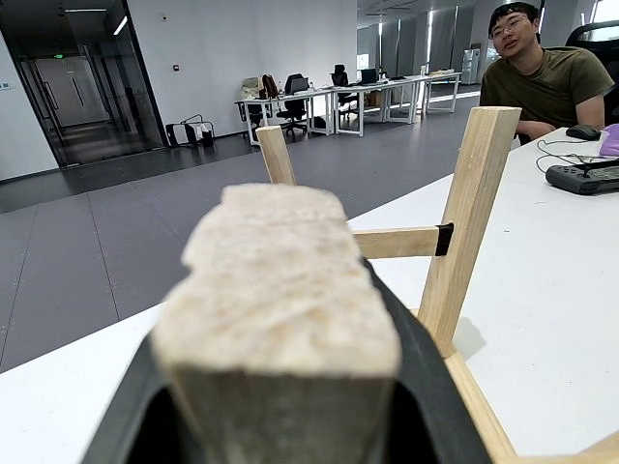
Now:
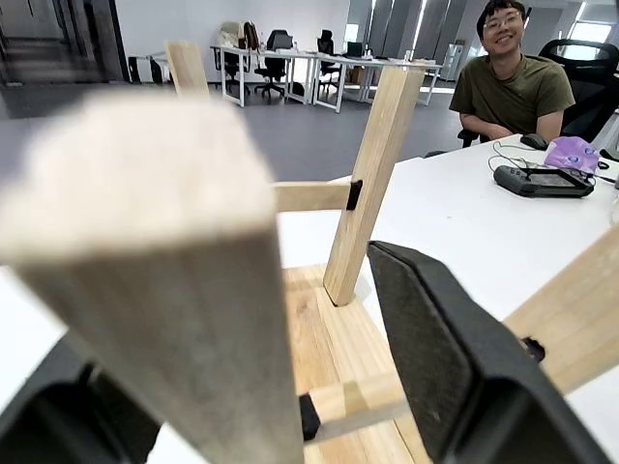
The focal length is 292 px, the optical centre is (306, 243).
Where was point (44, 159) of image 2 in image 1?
moved
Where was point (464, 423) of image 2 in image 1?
out of view
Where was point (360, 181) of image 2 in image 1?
moved
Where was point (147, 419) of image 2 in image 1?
on the gripper
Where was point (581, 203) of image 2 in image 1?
out of view
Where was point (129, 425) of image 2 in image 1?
out of view
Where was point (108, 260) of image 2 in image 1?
moved
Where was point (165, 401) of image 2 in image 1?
out of view
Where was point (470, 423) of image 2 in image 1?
out of view
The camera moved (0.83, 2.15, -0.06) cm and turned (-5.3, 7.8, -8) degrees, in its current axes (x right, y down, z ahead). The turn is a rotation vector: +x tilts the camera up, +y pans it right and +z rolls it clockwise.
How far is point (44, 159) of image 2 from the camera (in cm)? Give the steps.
Same point in image 1: it moved, so can't triangulate
Depth ≈ 4.1 cm
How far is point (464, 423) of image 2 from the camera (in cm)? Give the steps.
Same point in image 1: out of view, so can't triangulate
Depth ≈ 5.8 cm
